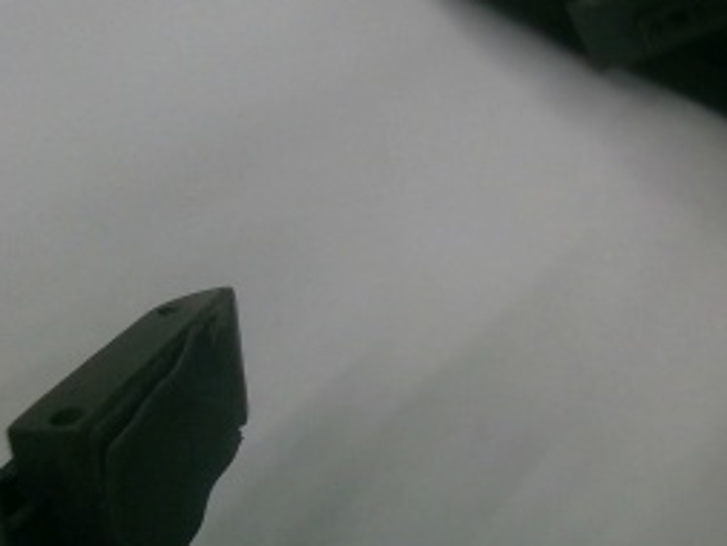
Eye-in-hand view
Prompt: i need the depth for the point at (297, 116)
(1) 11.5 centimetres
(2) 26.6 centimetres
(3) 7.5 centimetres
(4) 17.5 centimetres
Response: 4

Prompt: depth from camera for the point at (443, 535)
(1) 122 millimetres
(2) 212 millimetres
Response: 1

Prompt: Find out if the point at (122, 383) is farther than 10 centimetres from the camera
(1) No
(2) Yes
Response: 1

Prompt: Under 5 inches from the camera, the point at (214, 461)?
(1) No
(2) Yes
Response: 2

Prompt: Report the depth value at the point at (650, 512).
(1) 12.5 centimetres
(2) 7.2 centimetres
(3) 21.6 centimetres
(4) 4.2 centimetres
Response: 1

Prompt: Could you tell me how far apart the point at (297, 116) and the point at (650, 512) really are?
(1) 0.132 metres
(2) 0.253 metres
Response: 1

